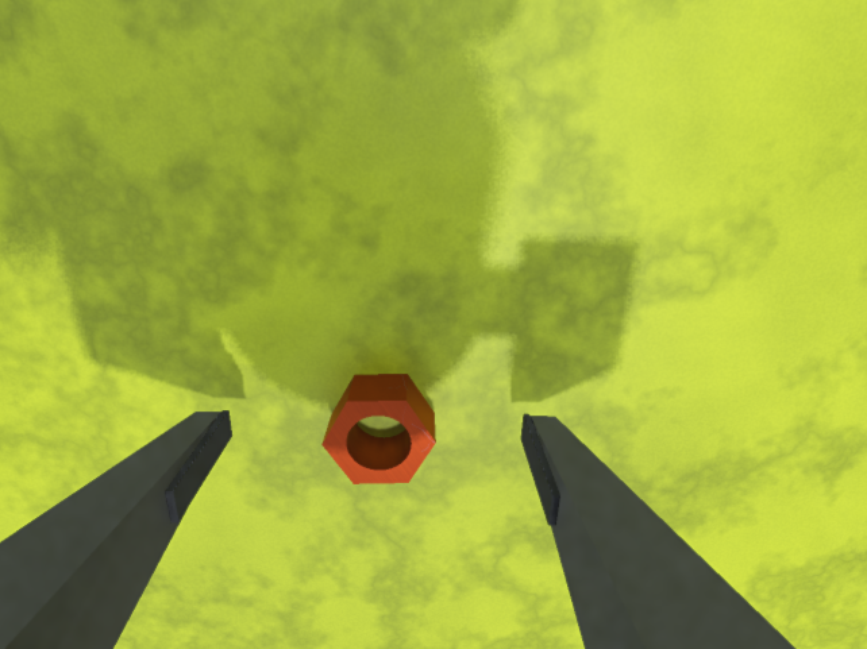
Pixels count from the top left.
### Am I closer to the surface at (489,521) or to the nut?
a. the surface at (489,521)
b. the nut
b

### on the wrist cam picture how far up or down is the surface at (400,23) from where the fingers aim
a. 9.4 cm up
b. 9.4 cm down
a

### For the surface at (400,23), what's the left/right correction for the gripper?
0.7 cm to the right

### How far is it, along the gripper's heading, from the fingertips to the surface at (400,23)?
1.2 cm

